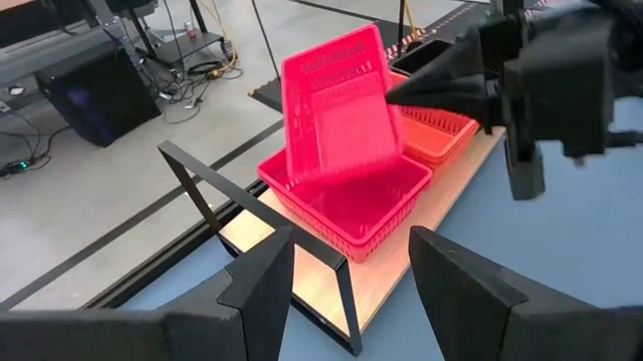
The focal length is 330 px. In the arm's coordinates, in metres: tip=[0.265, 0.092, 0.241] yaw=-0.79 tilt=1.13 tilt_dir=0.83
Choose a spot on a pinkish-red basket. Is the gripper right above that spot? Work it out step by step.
Pinkish-red basket: pixel (337, 110)
Going straight down, the gripper lands: below the image
Gap right in the image ≈ -0.008 m
Gap up in the image ≈ 0.276 m
Image right, in the arm's axes = (cos(yaw), sin(yaw)) = (cos(-0.79), sin(-0.79)) = (0.704, -0.710)
Image up, in the arm's axes = (-sin(yaw), cos(yaw)) = (0.710, 0.704)
Move = gap right × image right + gap up × image up = -0.008 × (0.704, -0.710) + 0.276 × (0.710, 0.704) = (0.190, 0.200) m
New position = tip + move = (0.265, 0.092) + (0.190, 0.200) = (0.455, 0.292) m
Length of the move = √(0.190² + 0.200²) = 0.276 m
Lined up (within 0.02 m)? 0.276 ≥ 0.02, so no
